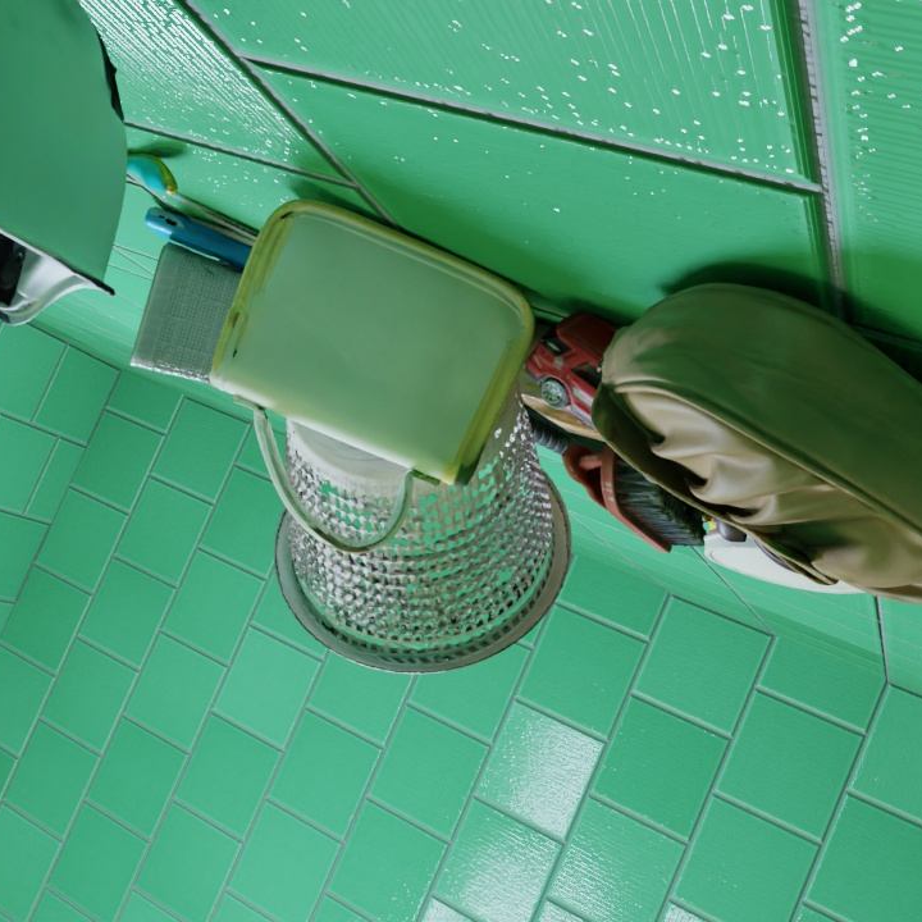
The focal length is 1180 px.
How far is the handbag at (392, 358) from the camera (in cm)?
67.6
